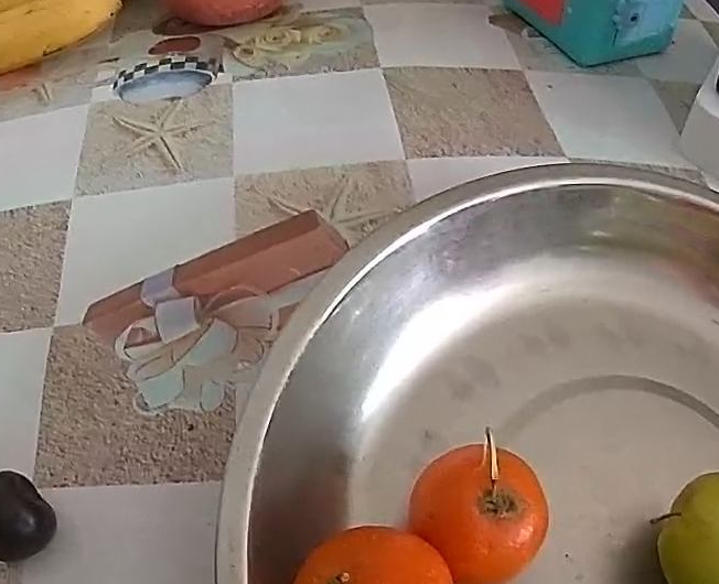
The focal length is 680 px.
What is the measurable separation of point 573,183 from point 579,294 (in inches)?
1.46

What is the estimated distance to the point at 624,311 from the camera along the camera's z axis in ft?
0.726

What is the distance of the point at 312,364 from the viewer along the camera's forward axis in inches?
7.13

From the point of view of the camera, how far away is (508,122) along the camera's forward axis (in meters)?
0.276

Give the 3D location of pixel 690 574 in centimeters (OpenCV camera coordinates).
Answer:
(8.8, 6.4, 14.7)

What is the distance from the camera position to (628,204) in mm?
216

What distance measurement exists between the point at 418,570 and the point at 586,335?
110 mm

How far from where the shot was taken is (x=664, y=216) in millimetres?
216

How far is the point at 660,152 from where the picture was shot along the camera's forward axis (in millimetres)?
272

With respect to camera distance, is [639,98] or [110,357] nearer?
[110,357]

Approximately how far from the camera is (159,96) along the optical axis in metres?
0.291

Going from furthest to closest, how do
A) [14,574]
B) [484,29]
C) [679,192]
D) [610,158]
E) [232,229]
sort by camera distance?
[484,29] → [610,158] → [232,229] → [679,192] → [14,574]

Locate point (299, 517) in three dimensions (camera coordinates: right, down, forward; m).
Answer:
(-0.015, 0.058, 0.167)

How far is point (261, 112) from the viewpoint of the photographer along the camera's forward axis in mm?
281

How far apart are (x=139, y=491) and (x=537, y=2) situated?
0.919 ft

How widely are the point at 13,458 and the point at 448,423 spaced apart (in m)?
0.139

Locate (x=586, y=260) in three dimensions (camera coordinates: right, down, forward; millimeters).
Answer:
(78, -13, 223)

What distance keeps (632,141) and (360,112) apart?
118mm

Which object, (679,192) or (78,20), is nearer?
(679,192)

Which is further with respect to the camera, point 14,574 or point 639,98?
point 639,98

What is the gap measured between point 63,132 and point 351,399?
0.617ft

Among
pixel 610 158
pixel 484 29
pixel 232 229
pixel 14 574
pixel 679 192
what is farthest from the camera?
pixel 484 29

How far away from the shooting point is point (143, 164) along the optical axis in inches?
10.47
